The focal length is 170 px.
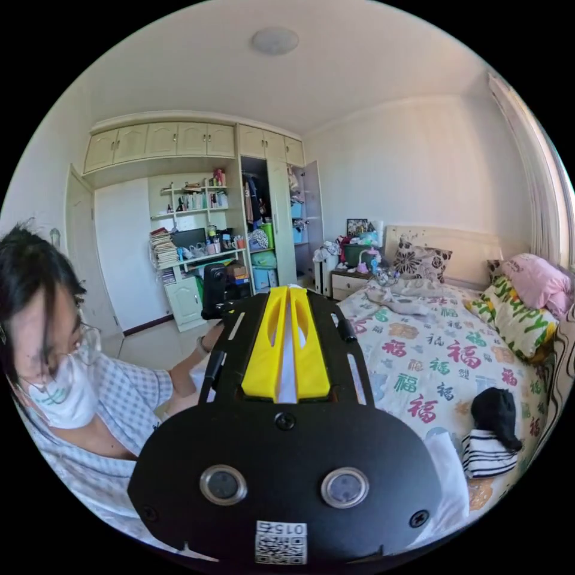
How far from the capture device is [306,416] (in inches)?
1.78

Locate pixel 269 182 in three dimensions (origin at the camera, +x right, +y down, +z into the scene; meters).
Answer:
(-0.272, -1.603, 2.201)

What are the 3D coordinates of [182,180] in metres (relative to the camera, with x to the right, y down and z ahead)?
(-1.598, -1.669, 1.946)

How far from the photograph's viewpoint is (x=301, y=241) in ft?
9.898

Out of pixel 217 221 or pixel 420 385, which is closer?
pixel 420 385

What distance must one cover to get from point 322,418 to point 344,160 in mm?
2929

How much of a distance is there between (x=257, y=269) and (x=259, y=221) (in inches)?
28.66

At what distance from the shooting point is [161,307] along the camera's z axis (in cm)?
226.6

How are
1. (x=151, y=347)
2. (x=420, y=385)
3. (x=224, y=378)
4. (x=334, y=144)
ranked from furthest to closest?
(x=334, y=144) > (x=151, y=347) > (x=420, y=385) > (x=224, y=378)

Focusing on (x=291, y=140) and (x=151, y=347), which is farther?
(x=291, y=140)

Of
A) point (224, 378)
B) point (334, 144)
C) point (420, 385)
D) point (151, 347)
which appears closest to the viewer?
point (224, 378)

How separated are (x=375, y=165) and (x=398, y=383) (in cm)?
250.1

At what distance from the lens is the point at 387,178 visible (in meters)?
1.692

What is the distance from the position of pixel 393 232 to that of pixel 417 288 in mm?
933

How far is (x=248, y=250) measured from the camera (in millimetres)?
2340

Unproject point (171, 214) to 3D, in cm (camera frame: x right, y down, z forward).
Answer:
(-165.7, -108.0, 190.6)

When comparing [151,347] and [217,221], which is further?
[217,221]

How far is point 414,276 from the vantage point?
148.2 cm

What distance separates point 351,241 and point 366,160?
1.218m

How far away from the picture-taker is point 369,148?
1.674m

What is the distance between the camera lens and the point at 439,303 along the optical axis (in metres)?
1.038

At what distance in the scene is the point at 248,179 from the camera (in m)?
2.130

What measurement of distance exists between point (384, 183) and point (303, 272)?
213.5 centimetres
